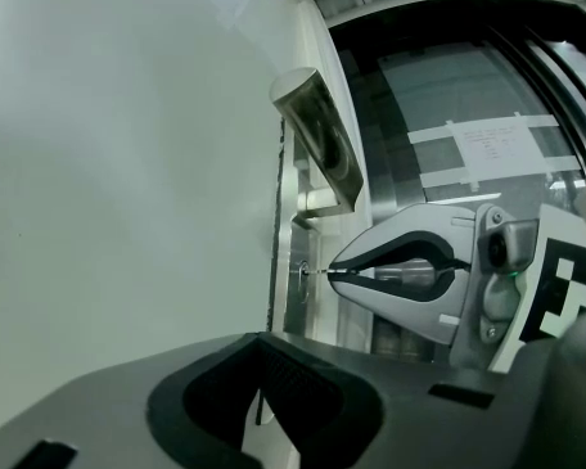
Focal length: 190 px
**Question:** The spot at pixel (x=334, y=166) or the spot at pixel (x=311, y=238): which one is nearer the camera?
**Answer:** spot at pixel (x=334, y=166)

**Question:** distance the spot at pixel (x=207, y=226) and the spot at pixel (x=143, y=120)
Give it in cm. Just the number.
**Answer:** 6.7

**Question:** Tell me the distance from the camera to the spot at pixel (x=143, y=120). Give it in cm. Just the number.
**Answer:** 7.0

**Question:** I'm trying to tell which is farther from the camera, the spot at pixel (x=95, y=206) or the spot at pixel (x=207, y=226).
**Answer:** spot at pixel (x=207, y=226)

